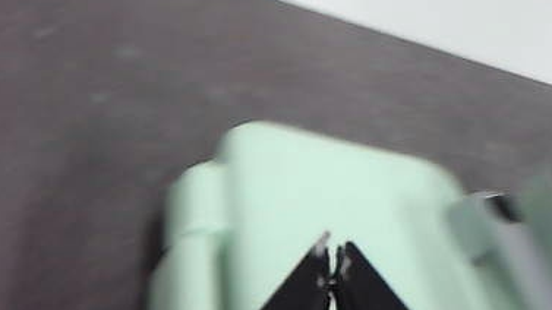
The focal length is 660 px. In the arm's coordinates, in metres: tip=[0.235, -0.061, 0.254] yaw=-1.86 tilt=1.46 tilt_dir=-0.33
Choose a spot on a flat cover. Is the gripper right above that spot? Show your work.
Flat cover: pixel (322, 209)
Where the gripper would land: below the picture
Offset right in the picture: about 0.045 m
Offset up in the picture: about 0.198 m
Picture right, in the arm's axes = (cos(yaw), sin(yaw)) = (cos(-1.86), sin(-1.86)) = (-0.285, -0.958)
Picture up, in the arm's axes = (-sin(yaw), cos(yaw)) = (0.958, -0.285)
Move = offset right * picture right + offset up * picture up = 0.045 * (-0.285, -0.958) + 0.198 * (0.958, -0.285) = (0.177, -0.100) m
Goal = tip + move = (0.235, -0.061) + (0.177, -0.100) = (0.412, -0.161) m
Distance to move = sqrt(0.177^2 + (-0.100)^2) = 0.203 m
Lined up (within 0.02 m)? 0.203 >= 0.02, so no
